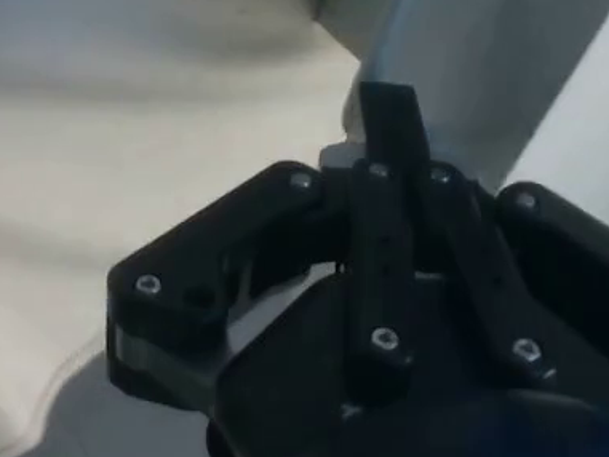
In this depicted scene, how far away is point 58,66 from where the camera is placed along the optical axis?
1.521 ft

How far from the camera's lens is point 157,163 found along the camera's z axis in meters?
0.567

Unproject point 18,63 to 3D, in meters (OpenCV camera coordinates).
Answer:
(-0.132, -0.076, 0.446)

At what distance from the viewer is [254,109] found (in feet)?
1.949

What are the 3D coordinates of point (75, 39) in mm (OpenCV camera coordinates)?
(-108, -90, 460)

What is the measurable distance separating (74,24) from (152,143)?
110 mm

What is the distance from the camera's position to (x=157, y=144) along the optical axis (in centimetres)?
55.4

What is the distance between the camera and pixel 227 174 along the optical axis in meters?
0.625

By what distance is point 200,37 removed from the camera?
517 millimetres

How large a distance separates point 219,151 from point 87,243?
100 mm

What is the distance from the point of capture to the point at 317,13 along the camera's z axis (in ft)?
1.859

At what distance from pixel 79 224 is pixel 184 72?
10.9 centimetres

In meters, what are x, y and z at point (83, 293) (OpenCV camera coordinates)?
(-0.140, 0.041, 0.610)

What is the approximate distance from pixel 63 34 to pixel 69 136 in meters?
0.066

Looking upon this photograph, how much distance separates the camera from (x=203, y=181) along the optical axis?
2.006 feet

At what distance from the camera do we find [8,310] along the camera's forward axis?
570mm
